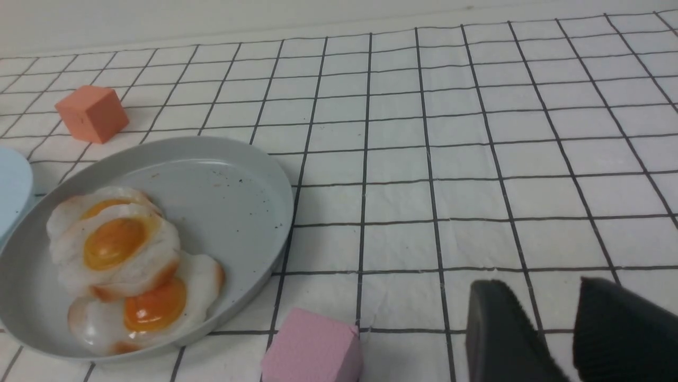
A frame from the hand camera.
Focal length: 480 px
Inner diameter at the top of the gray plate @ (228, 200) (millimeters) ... 179
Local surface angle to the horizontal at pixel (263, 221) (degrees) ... 1
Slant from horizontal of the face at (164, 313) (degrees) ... 26
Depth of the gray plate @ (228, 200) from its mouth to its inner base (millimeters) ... 17
